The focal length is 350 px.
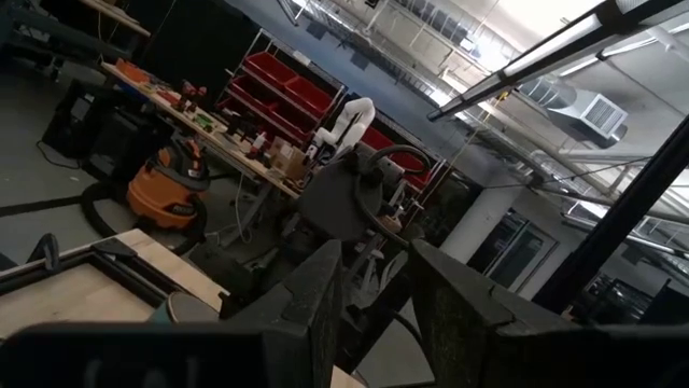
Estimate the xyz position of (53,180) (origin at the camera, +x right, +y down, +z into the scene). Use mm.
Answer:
(-1942, -108, 2278)

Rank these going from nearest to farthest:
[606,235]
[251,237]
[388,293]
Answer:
[606,235]
[388,293]
[251,237]

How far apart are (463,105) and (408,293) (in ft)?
9.59

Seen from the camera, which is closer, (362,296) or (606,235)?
(606,235)

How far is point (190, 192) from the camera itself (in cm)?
248.9

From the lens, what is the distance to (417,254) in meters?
0.10

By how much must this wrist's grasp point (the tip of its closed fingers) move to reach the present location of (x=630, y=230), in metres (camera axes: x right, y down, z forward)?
(0.447, 0.034, 0.446)

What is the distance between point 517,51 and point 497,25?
12.44 inches

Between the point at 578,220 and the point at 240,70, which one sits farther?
the point at 578,220

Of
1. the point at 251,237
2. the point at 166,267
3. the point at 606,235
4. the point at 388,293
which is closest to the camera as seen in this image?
the point at 606,235

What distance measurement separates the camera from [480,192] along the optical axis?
4969 millimetres

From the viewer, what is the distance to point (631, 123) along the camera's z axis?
3.42 metres

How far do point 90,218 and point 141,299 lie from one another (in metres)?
1.94

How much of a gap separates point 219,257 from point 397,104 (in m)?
4.85

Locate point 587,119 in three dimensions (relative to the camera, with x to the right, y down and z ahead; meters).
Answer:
(2.317, -0.750, 3.326)

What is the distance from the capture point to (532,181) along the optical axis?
4910 mm

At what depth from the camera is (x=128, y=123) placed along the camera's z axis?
256.2 cm

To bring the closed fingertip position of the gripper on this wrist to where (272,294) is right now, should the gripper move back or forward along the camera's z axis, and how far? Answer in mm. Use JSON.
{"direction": "back", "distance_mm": 40}

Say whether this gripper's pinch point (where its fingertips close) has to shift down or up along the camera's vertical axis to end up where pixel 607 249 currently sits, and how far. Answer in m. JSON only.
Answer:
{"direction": "down", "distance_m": 0.067}

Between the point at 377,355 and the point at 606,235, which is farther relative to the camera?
the point at 377,355

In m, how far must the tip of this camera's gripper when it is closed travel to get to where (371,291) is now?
3.24

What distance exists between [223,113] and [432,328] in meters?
3.57

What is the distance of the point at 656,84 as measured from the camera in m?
2.86

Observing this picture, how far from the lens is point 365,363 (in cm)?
262.0

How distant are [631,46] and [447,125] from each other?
2.37 m

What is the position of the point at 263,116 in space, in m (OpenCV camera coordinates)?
(-0.941, -0.898, 3.914)

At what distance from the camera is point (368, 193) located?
28.6 centimetres
